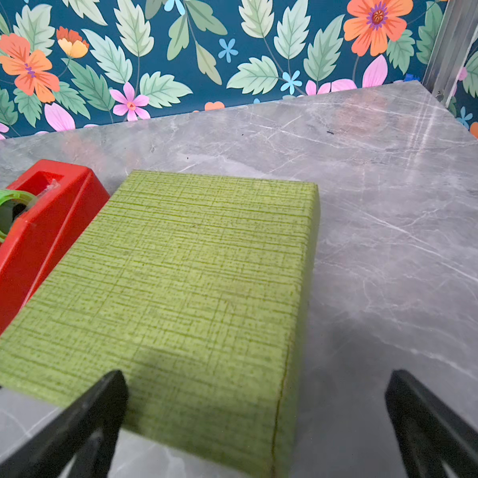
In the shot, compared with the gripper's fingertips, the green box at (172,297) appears higher.
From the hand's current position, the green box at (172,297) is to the left.
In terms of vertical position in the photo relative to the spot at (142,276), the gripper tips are further down.
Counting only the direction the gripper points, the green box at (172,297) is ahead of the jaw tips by 3.5 cm.
